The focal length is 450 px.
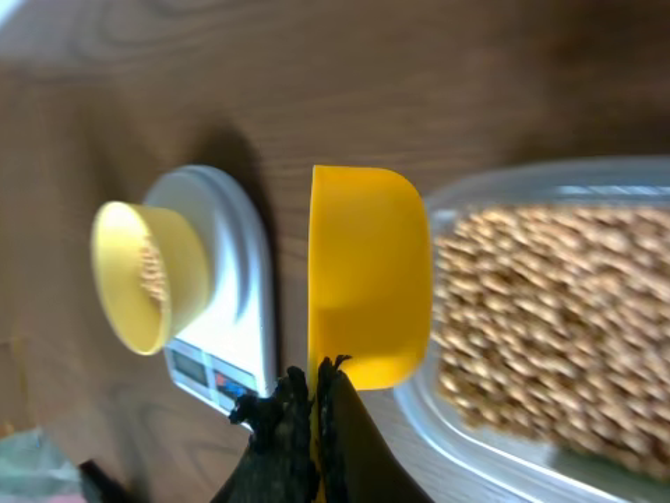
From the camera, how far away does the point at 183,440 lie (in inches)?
19.59

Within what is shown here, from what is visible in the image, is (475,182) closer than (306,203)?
Yes

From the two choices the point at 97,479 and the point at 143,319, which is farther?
the point at 97,479

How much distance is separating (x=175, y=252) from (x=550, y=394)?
0.24 meters

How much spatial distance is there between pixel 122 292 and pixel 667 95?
14.97 inches

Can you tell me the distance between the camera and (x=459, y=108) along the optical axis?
237 mm

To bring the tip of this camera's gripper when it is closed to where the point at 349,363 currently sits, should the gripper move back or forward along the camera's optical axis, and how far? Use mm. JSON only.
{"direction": "forward", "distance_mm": 20}

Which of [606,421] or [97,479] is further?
[97,479]

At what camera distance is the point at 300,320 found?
34.0cm

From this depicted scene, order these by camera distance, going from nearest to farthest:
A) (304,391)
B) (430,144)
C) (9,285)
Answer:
(304,391), (430,144), (9,285)

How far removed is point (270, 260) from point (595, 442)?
232 mm

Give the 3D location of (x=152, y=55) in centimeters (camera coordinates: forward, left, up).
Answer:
(41.1, 17.2, 18.5)

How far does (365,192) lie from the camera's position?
12.4 centimetres

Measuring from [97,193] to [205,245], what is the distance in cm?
29.6

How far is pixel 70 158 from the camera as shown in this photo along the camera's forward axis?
580mm

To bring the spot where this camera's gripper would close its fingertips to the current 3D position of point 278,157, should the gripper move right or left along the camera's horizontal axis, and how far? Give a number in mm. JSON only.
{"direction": "left", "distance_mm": 34}

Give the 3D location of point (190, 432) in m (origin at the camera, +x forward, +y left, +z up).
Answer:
(0.482, 0.158, -0.197)

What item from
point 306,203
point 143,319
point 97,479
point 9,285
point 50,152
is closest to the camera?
point 306,203

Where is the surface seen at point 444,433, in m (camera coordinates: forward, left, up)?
(0.193, -0.045, -0.076)

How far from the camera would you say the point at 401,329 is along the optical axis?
0.12 metres

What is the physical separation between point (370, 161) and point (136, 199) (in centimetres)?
31.2

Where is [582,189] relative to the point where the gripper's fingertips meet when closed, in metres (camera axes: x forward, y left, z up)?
(0.056, -0.086, 0.054)

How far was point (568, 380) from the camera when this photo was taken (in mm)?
172

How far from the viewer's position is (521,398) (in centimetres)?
18.2

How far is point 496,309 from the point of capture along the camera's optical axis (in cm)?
18.8

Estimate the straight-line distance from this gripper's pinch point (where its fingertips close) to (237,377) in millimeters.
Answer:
294

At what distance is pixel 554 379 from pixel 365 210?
0.11m
